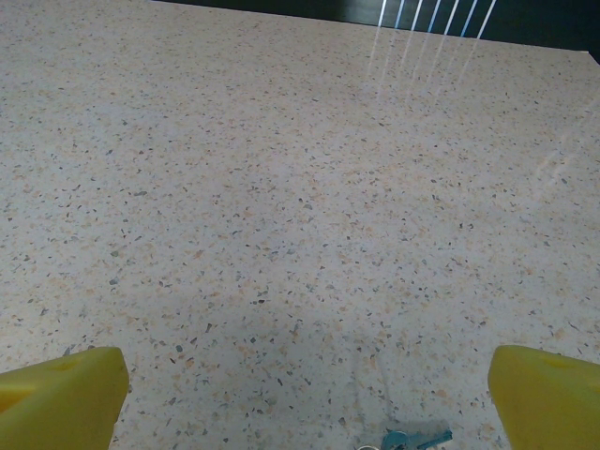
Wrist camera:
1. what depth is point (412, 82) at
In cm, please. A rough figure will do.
33 cm
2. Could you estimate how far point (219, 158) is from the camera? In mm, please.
246 mm
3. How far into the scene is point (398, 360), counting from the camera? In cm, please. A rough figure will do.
17 cm
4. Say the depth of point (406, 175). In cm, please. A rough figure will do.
25 cm
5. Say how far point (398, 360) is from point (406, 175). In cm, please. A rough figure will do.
13 cm
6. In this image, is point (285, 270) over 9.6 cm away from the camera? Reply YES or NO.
YES
